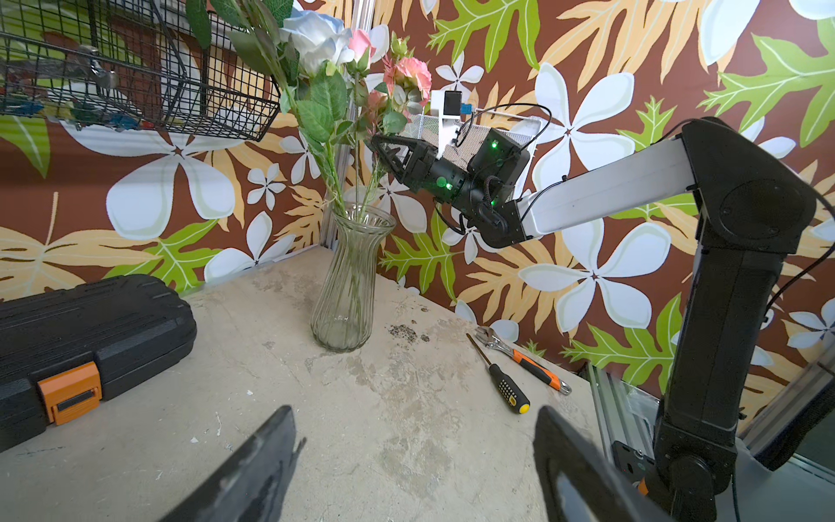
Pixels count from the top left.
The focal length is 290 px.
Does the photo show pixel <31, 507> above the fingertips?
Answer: No.
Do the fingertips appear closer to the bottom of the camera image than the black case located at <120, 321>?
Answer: Yes.
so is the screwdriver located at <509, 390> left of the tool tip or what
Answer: No
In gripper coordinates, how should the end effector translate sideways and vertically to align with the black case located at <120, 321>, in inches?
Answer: The gripper should go 13.2 in to the left and 4.8 in down.
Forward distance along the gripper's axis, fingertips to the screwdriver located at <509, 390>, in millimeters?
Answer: Looks like 276 mm.
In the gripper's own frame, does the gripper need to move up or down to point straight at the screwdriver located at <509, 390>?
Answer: Move the gripper down.
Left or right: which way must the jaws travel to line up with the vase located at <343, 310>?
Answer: The vase located at <343, 310>? left.
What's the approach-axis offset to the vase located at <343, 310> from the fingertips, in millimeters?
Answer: 311 mm in the pointing direction.
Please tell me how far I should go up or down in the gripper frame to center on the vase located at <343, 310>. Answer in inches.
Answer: The TCP, moving up or down in the gripper's own frame to center on the vase located at <343, 310>, needs to go 7.4 in down.
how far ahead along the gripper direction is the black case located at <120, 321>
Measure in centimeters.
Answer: Something like 20.3 cm.
